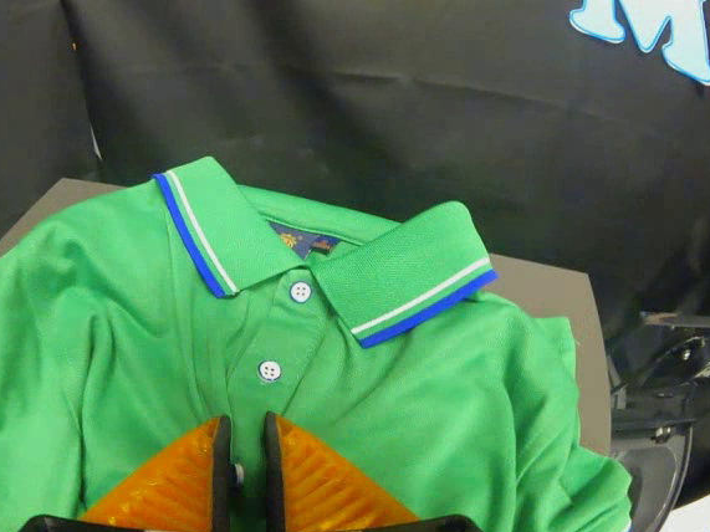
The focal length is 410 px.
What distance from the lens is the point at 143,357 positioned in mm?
154

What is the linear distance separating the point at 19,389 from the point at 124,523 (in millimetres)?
105

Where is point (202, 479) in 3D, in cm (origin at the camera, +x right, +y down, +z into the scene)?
(-3.8, 6.8, 9.2)

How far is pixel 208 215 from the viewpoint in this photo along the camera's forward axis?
192 millimetres

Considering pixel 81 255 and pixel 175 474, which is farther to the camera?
pixel 81 255

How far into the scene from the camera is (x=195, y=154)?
28.41 inches

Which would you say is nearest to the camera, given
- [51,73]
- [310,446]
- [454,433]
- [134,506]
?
[134,506]

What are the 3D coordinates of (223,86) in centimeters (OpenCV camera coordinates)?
(-21.4, -36.6, 62.6)

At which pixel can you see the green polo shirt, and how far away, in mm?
[122, 336], 156 mm

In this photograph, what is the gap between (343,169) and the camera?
0.761 meters

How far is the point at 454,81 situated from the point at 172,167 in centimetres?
57.1

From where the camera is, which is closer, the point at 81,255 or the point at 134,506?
the point at 134,506

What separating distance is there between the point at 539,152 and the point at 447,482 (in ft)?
2.349

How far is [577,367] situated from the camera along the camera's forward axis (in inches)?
8.07

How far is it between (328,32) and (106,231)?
22.91 inches

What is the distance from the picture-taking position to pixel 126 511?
69 mm

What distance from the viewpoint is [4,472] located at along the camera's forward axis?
3.74 inches

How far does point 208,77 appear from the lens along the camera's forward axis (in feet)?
1.994
